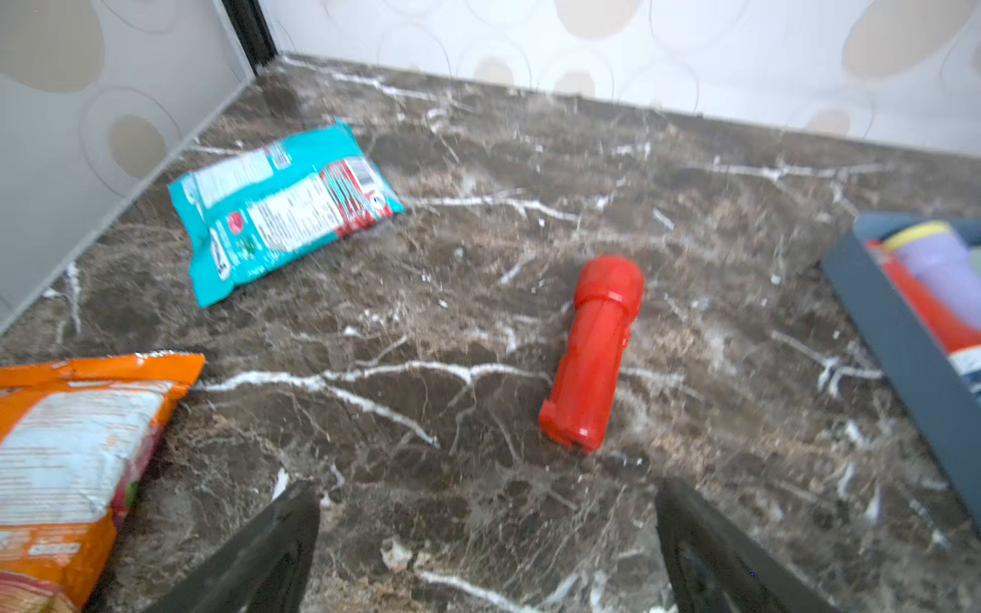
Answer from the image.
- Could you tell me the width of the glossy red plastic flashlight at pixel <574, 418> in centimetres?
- I'd say 3.3 cm.
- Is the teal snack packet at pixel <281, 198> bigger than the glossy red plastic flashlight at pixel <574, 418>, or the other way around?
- The teal snack packet wins.
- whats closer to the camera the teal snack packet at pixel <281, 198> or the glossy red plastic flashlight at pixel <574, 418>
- The glossy red plastic flashlight sits closer.
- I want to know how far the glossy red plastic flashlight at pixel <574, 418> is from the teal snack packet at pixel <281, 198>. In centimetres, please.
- Best guess: 26.8 cm.
